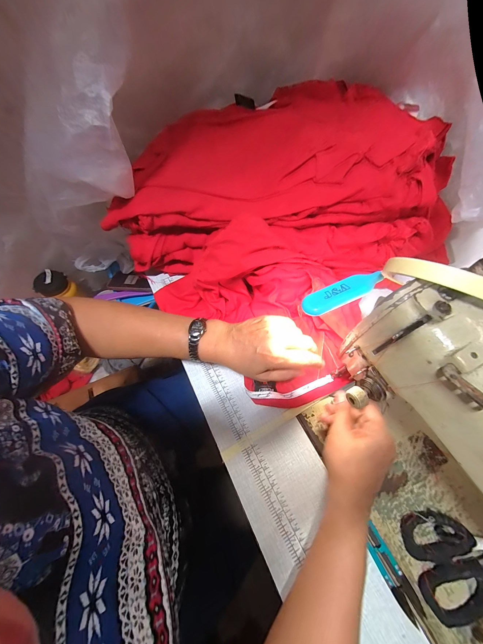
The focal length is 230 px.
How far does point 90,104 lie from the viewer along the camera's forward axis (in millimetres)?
251

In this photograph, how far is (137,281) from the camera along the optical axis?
0.613 m

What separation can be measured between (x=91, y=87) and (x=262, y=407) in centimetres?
43.3

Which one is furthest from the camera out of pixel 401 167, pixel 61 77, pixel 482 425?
pixel 401 167

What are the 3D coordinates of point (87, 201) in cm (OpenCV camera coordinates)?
(-24.1, -18.9, 35.9)

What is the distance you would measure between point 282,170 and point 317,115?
149mm

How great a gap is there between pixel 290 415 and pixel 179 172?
41.9 cm

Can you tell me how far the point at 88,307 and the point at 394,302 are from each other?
0.332 m

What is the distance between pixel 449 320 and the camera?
155 millimetres

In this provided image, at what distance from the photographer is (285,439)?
31.5 centimetres

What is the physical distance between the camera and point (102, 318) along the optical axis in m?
0.287

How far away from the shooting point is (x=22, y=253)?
0.546 meters

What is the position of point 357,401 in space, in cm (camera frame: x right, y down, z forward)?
(11.0, 7.6, 21.6)

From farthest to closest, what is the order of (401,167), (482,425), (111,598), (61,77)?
(401,167) > (61,77) > (111,598) > (482,425)

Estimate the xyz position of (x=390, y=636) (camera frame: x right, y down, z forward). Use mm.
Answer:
(151, 319, 231)

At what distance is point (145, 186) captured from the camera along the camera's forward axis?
357mm

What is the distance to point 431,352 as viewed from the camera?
0.522 ft

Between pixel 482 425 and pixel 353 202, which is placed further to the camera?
pixel 353 202

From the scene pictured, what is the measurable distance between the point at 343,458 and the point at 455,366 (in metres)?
0.159

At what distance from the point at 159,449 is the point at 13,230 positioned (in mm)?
559

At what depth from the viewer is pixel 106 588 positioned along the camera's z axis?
187mm

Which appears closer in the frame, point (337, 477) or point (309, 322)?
point (337, 477)

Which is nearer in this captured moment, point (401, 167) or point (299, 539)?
point (299, 539)
